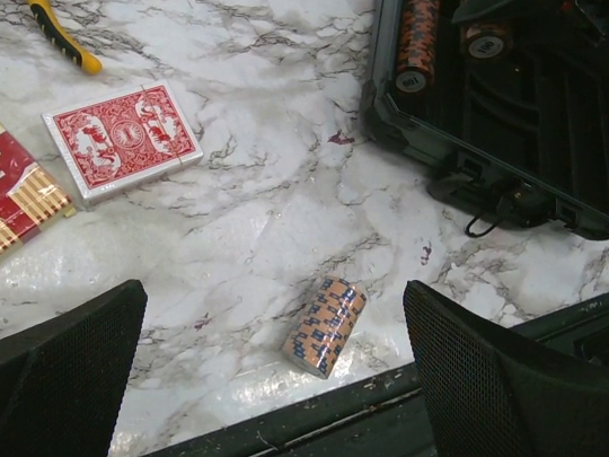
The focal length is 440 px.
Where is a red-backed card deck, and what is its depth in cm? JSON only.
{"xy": [130, 138], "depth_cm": 30.9}
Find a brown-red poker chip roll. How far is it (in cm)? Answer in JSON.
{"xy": [421, 8], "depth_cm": 40.8}
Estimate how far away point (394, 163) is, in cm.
42.4
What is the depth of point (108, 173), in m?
0.30
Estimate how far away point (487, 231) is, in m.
0.44
